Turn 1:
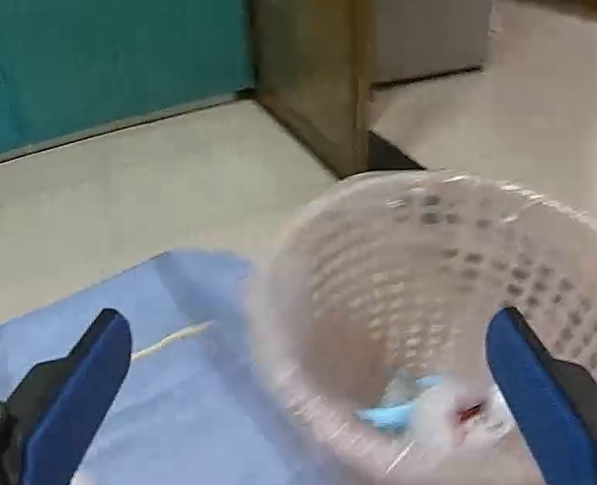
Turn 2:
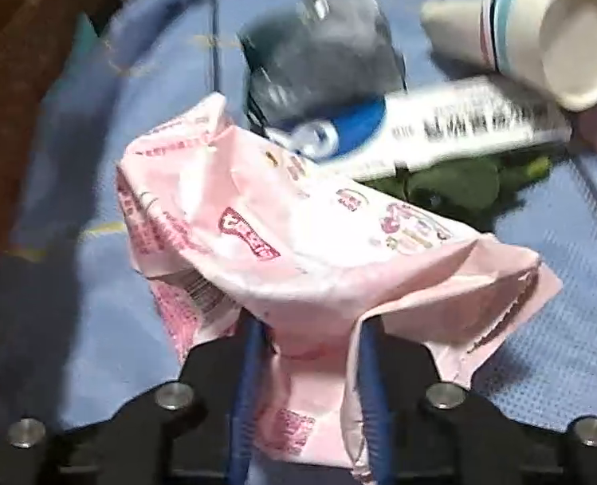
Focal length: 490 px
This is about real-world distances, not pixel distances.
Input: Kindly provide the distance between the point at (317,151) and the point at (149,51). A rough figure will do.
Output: 0.2 m
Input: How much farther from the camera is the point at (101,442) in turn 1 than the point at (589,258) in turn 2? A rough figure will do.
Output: 0.1 m
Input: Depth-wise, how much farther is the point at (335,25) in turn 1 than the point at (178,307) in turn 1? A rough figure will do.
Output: 0.7 m
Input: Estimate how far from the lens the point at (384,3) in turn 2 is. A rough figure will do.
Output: 0.3 m
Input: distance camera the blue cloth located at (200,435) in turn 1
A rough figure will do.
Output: 0.3 m
